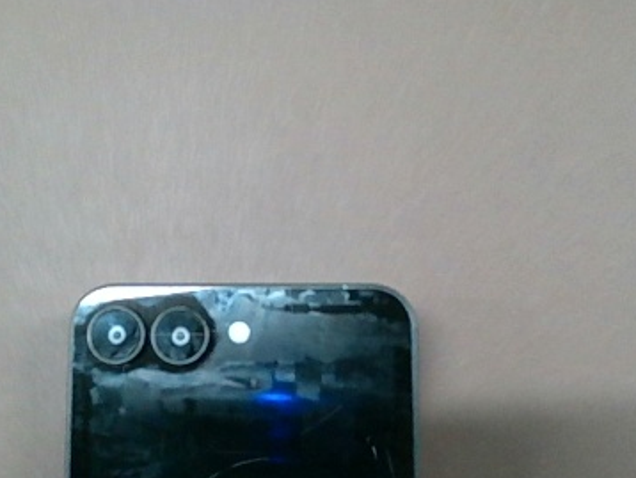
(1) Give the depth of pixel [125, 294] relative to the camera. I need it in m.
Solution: 0.144
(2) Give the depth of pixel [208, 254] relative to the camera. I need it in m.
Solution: 0.170
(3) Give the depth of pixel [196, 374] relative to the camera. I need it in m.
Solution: 0.141
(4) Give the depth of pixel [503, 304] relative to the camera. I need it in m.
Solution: 0.169
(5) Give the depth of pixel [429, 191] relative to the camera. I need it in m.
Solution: 0.173
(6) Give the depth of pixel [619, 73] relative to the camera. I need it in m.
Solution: 0.177
